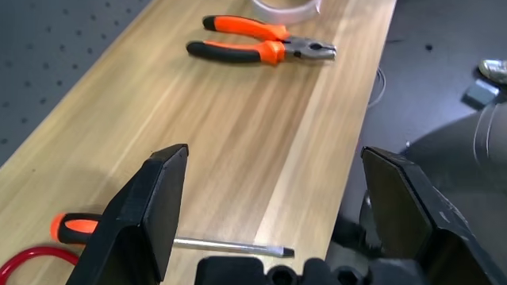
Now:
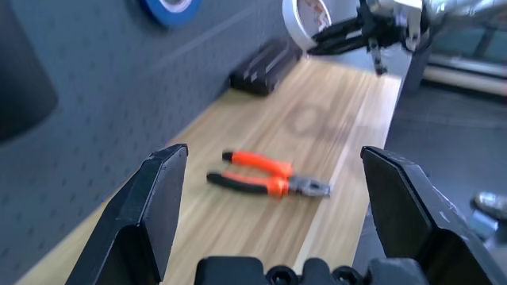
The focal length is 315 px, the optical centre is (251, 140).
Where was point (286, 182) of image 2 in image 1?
[281, 46]
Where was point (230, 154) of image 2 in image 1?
[213, 21]
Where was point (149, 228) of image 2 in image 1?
on the gripper
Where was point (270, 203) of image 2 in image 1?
[265, 70]
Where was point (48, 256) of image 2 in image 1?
[21, 150]
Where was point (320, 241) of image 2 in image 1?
[324, 108]
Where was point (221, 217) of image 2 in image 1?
[209, 91]
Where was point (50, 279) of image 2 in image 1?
[28, 172]
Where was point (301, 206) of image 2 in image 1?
[301, 69]
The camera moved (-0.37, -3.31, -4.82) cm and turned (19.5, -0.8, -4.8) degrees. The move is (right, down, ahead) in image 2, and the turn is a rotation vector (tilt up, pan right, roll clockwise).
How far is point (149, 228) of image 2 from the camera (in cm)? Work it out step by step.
In image 1: it moves with the camera, so can't triangulate
Depth ≈ 8.4 cm
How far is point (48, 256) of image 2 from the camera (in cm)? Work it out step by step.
In image 1: (21, 150)
Lens distortion: small
Without the rotation = (21, 150) rotated by (-19.5, 0.8, 4.8) degrees = (9, 241)
Parallax in x = 9 − 48 = -39 px
Pixels from centre = 9 − 251 = -242 px
Depth = (focal length × move right − pixels from centre × move ahead) / parallax = (315 × (-0.37) − (-242) × (-4.82)) / (-39) = (-116.55 − 1166.44) / (-39) = -1282.99 / (-39) = 32.9 cm
